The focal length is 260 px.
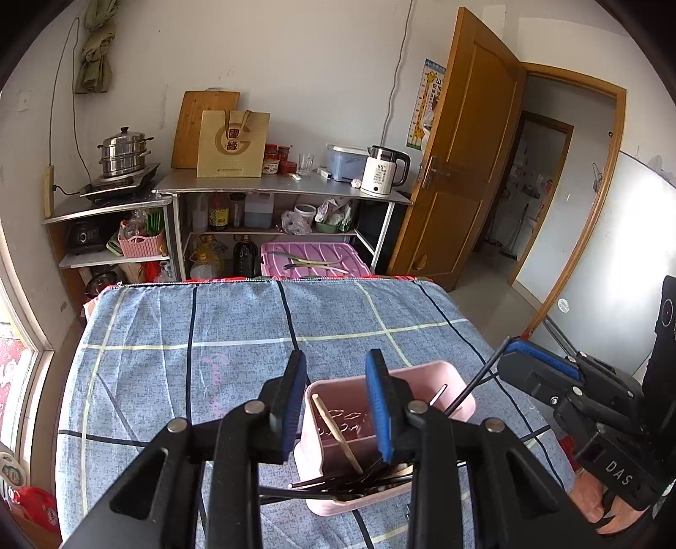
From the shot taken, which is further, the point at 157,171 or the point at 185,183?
the point at 157,171

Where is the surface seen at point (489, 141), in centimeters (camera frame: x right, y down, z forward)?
(94.5, -90.9, 118.6)

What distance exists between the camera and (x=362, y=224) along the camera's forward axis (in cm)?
154.7

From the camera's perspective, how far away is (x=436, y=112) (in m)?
0.981

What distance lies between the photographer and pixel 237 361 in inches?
13.40

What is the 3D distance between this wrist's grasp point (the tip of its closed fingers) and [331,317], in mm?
325

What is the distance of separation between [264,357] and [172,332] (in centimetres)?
15.7

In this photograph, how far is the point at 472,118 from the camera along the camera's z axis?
1.037 metres

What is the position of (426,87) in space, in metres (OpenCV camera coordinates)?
(0.608, -1.333, 1.234)

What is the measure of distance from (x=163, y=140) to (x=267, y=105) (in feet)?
1.936

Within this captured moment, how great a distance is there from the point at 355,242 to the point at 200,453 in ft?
5.211

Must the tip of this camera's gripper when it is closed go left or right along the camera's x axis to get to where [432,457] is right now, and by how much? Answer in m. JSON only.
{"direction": "right", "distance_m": 0.027}

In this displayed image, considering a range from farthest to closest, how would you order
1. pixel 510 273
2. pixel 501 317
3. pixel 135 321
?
pixel 510 273
pixel 501 317
pixel 135 321

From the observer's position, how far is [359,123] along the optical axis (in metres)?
1.307

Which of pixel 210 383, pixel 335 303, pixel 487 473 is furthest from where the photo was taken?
pixel 335 303

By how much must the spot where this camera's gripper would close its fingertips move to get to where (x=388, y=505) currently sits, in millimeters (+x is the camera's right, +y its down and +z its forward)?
(62, 208, 85)

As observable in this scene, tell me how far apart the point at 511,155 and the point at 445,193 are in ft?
6.990

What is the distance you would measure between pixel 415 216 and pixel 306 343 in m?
1.143

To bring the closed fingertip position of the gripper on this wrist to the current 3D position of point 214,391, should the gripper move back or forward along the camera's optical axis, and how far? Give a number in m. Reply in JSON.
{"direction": "forward", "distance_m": 0.163}

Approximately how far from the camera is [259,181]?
1046 millimetres

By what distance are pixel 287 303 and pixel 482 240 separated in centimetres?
327.4

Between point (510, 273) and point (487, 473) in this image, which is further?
point (510, 273)

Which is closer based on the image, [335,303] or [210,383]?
[210,383]

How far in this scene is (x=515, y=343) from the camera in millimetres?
120

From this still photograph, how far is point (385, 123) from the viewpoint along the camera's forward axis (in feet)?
4.421

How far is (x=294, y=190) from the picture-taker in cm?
101.2

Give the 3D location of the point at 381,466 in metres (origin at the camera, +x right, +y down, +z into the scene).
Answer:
(0.041, 0.152, 0.185)
